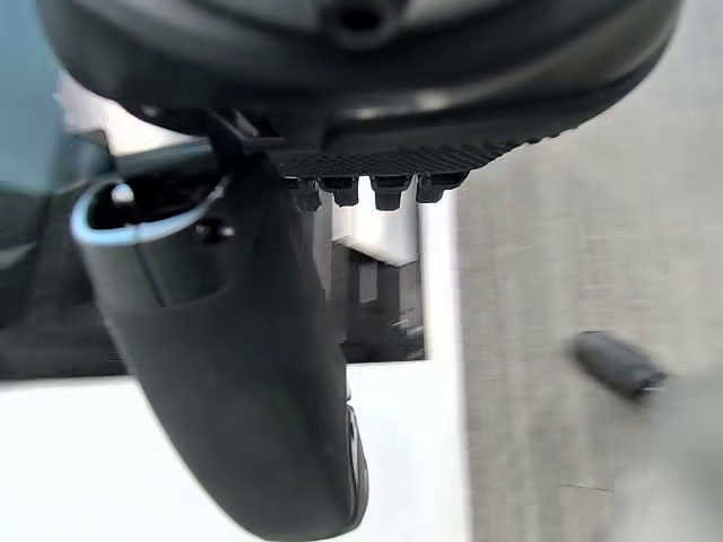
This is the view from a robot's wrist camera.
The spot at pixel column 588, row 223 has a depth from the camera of fifty-seven centimetres.
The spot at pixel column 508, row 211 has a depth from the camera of sixty-five centimetres.
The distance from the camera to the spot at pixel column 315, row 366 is six centimetres.
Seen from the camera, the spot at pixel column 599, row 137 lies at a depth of fifty-eight centimetres.
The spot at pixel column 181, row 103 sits four centimetres from the camera.
